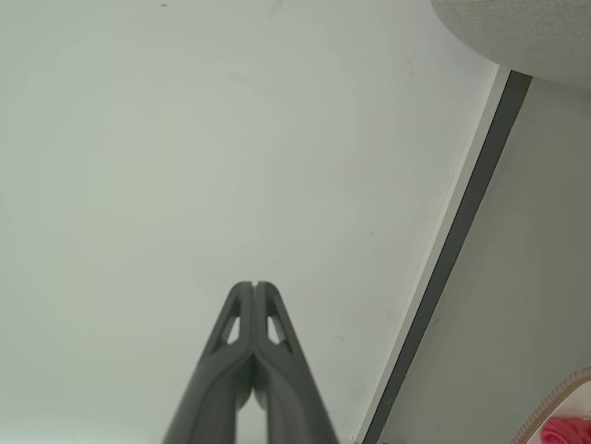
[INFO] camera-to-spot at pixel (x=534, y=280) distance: 63 centimeters.
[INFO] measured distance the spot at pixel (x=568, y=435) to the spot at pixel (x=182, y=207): 62 centimeters.
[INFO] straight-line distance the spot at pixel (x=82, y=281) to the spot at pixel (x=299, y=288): 44 centimeters.
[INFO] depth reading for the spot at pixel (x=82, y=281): 73 centimeters.
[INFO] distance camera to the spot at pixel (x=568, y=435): 38 centimeters.
